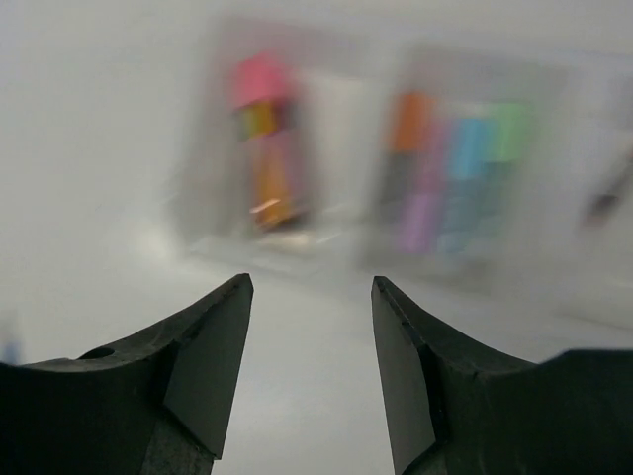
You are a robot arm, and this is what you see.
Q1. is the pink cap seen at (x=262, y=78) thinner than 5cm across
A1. Yes.

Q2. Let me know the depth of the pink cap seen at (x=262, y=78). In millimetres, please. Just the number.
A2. 276

